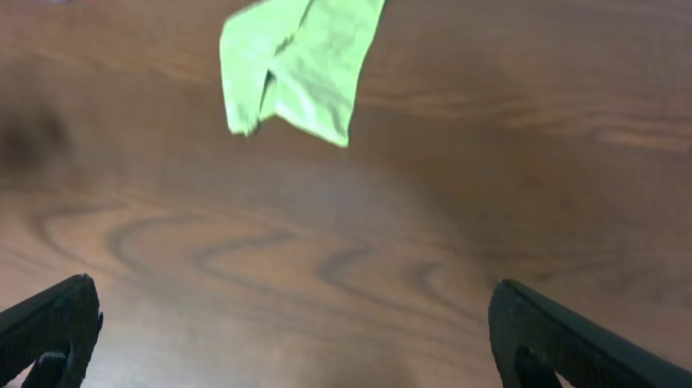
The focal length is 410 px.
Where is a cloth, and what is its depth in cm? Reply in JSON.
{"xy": [295, 41], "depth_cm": 54.4}
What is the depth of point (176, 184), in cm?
47.1
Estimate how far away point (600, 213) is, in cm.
43.7
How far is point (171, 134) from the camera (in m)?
0.50
